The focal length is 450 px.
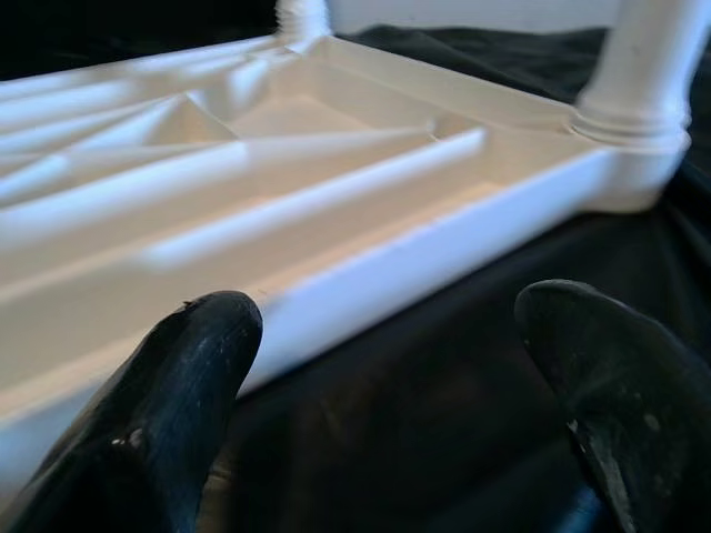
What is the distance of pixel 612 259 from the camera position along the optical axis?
18.9 cm

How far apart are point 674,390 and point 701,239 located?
17.5cm

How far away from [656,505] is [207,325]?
7.3 cm

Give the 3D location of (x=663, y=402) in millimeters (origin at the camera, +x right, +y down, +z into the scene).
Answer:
(42, 20, 61)

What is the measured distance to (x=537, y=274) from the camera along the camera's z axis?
0.602ft

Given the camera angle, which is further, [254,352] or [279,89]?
[279,89]

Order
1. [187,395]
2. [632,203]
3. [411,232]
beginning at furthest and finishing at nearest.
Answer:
[632,203] → [411,232] → [187,395]

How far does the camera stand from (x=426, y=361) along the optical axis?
0.501 feet

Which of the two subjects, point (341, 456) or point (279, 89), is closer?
point (341, 456)

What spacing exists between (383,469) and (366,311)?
51mm

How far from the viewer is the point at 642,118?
18.9 cm

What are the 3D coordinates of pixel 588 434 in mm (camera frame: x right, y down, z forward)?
(40, 30, 76)

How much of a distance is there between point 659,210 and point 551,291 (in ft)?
0.55

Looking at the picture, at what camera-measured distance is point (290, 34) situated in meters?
0.38

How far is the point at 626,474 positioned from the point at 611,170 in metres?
0.17

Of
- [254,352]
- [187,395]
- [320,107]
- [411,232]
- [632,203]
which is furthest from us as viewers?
[320,107]

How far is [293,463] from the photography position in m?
0.13

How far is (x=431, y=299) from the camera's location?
0.567ft

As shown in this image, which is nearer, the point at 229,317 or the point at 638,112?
the point at 229,317

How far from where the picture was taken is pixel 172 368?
0.07 m

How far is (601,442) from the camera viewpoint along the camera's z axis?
0.07 m

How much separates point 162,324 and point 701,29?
8.71 inches

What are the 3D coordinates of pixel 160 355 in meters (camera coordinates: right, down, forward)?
(-0.030, 0.015, 0.068)
